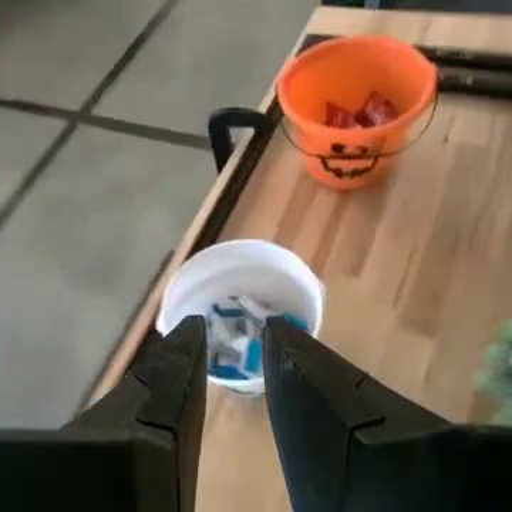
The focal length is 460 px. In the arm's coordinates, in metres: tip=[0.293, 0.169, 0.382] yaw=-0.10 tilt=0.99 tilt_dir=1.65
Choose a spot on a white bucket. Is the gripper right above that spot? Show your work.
White bucket: at (245, 268)
Where the gripper would land: below the picture
Gap right in the picture ≈ -0.041 m
Gap up in the picture ≈ 0.226 m
Picture right, in the arm's axes = (cos(yaw), sin(yaw)) = (cos(-0.10), sin(-0.10)) = (0.995, -0.100)
Picture up, in the arm's axes = (-sin(yaw), cos(yaw)) = (0.100, 0.995)
Move = gap right · picture right + gap up · picture up = -0.041 · (0.995, -0.100) + 0.226 · (0.100, 0.995) = (-0.018, 0.229) m
Goal = tip + move = (0.293, 0.169) + (-0.018, 0.229) = (0.275, 0.398) m
Distance to move = √((-0.018)² + 0.229²) = 0.230 m
Lined up (within 0.02 m)? 0.230 ≥ 0.02, so no
